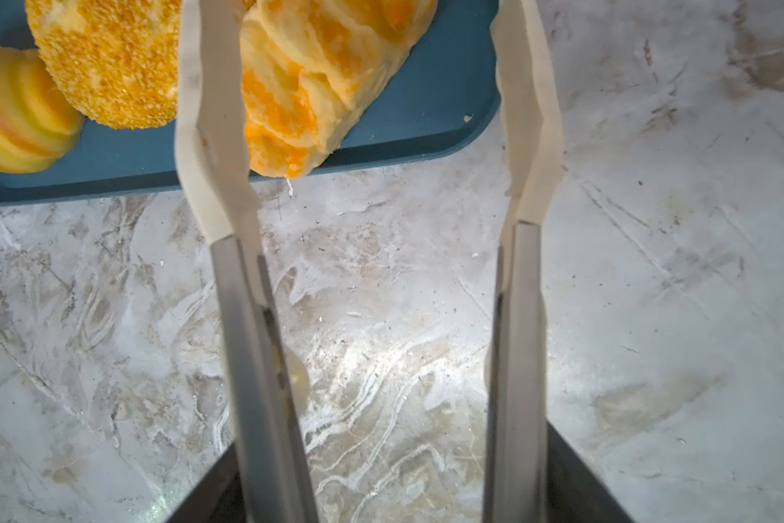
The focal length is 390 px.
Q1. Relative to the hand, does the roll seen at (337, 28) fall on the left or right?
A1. left

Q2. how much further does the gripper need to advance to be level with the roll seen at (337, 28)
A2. about 10 cm

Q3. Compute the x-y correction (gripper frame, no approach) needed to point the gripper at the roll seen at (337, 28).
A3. left by 2 cm, up by 8 cm

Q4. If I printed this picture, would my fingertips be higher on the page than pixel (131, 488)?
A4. yes

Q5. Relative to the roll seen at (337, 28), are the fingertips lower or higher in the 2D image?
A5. lower

